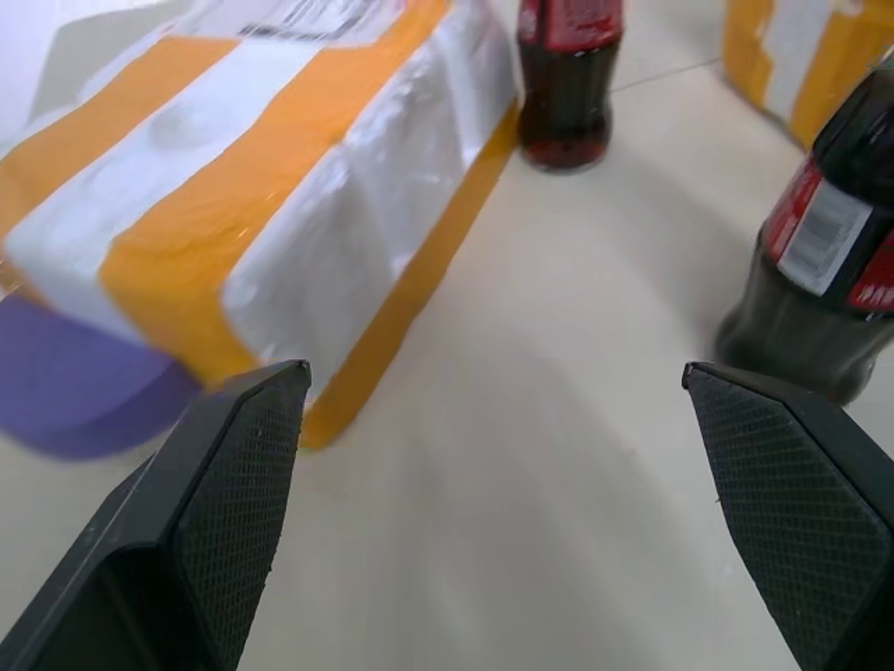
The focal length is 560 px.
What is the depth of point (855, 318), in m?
0.161
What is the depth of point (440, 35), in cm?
24.1
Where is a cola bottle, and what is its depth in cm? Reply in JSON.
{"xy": [569, 38], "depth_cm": 25.7}
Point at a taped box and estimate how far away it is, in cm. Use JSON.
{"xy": [259, 192], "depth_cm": 18.3}
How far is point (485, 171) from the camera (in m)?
0.302
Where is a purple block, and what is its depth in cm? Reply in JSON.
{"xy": [85, 394], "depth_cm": 20.4}
